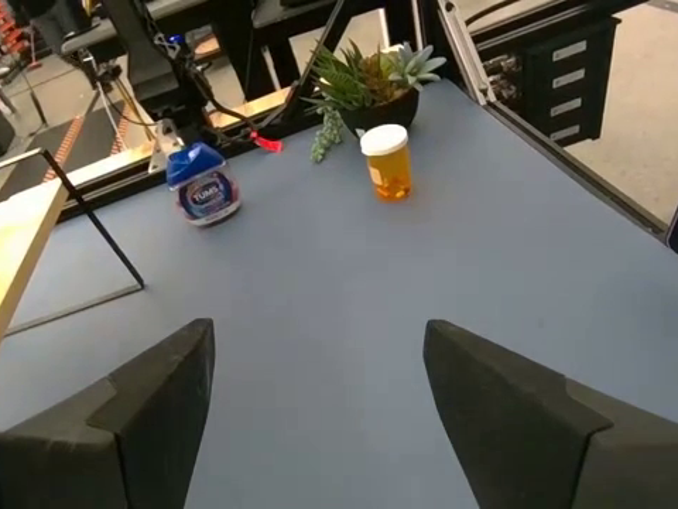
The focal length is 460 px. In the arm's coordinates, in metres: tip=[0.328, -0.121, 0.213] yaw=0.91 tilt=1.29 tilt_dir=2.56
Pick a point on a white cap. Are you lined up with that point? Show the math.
White cap: at (383, 139)
Where the gripper would land, going straight down: below the picture
Offset right in the picture ≈ 0.063 m
Offset up in the picture ≈ 0.352 m
Picture right, in the arm's axes = (cos(yaw), sin(yaw)) = (cos(0.91), sin(0.91)) = (0.614, 0.790)
Picture up, in the arm's axes = (-sin(yaw), cos(yaw)) = (-0.790, 0.614)
Move = offset right * picture right + offset up * picture up = 0.063 * (0.614, 0.790) + 0.352 * (-0.790, 0.614) = (-0.239, 0.266) m
Goal = tip + move = (0.328, -0.121) + (-0.239, 0.266) = (0.089, 0.145) m
Length of the move = sqrt((-0.239)^2 + 0.266^2) = 0.358 m
Lined up (within 0.02 m)? 0.358 >= 0.02, so no
